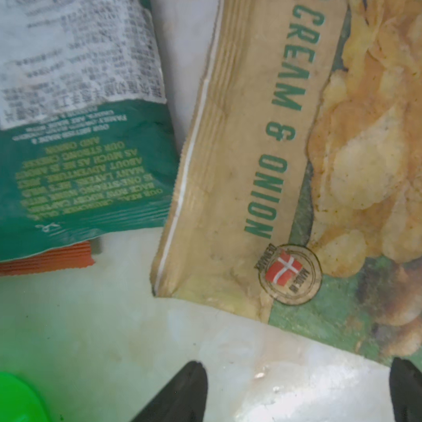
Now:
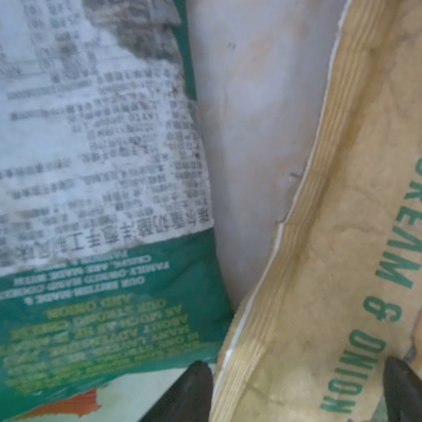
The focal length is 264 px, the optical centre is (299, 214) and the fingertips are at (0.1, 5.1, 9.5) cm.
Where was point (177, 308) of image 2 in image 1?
[134, 151]
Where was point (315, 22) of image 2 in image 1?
out of view
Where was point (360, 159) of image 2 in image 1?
[256, 20]
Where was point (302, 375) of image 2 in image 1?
[228, 200]
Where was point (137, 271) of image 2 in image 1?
[103, 120]
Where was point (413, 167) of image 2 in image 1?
[290, 12]
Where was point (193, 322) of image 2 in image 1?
[147, 165]
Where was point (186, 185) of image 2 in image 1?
[140, 64]
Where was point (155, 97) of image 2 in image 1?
[117, 3]
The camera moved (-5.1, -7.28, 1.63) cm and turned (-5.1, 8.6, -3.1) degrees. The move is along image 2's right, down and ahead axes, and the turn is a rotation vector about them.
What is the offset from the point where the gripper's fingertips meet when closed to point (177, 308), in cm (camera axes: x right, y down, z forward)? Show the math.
Match in image 1: (134, 151)
Lens distortion: small
Corrected for the turn = (134, 151) rotated by (5.1, -8.6, 3.1) degrees = (72, 105)
Parallax in y = 105 − 308 = -203 px
Pixels from centre = 105 − 214 = -109 px
Depth = (focal length × move down − pixels from centre × move ahead) / parallax = (264 × (-7.28) − (-109) × 1.63) / (-203) = (-1921.92 − (-177.67)) / (-203) = -1744.25 / (-203) = 8.6 cm
Right of the camera ≈ -3.9 cm
Down from the camera ≈ 2.8 cm
From the fingertips = (right, down, depth) − fingertips = (-3.9, 2.8, 8.6) − (0.1, 5.1, 9.5) = (-4.0, -2.3, -0.9) cm
Would the fingertips close on that exact spot? no
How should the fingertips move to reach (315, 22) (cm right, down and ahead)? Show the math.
Match in image 1: out of view, so can't triangulate
Depth by eye ≈ 10.0 cm
Right of the camera ≈ 0.6 cm
Down from the camera ≈ -6.8 cm
From the fingertips = (right, down, depth) − fingertips = (0.6, -6.8, 10.0) − (0.1, 5.1, 9.5) = (0.5, -11.9, 0.5) cm
Would the fingertips close on that exact spot? no
